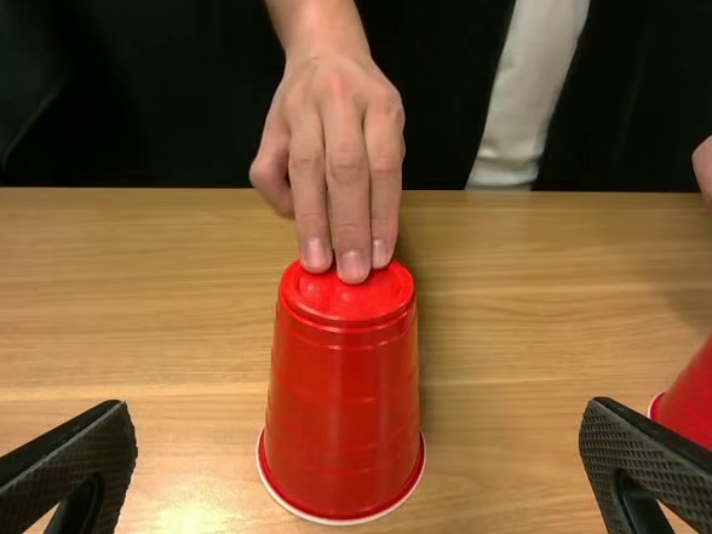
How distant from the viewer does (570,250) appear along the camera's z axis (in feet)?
1.627

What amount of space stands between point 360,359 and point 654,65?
0.661 metres

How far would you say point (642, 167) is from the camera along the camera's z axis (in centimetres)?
70.4

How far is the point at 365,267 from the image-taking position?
21.9 cm

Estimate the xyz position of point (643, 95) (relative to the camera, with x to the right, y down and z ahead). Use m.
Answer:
(0.398, -0.238, 0.650)

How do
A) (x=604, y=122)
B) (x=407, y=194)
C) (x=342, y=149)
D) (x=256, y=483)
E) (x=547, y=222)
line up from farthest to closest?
1. (x=604, y=122)
2. (x=407, y=194)
3. (x=547, y=222)
4. (x=256, y=483)
5. (x=342, y=149)

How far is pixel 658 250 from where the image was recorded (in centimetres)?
50.7

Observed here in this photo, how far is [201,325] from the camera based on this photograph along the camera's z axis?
1.187 ft

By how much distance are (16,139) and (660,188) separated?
3.028ft

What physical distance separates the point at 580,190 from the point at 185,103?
0.578m

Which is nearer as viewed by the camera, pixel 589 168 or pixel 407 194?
pixel 407 194

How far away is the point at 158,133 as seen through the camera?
637mm

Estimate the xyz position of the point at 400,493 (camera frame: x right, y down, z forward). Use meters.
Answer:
(0.023, 0.118, 0.246)

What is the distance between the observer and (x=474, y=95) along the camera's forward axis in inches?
24.44

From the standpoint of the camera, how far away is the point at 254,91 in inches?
24.39

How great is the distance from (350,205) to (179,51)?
19.71 inches

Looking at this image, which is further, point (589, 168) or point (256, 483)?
point (589, 168)

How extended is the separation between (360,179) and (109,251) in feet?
1.123

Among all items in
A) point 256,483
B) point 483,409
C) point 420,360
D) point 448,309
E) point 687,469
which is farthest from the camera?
point 448,309

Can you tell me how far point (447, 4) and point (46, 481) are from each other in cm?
62.9

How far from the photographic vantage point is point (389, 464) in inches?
9.23

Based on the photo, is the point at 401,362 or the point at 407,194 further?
the point at 407,194

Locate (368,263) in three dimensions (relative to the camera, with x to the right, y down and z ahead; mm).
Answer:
(6, -2, 221)
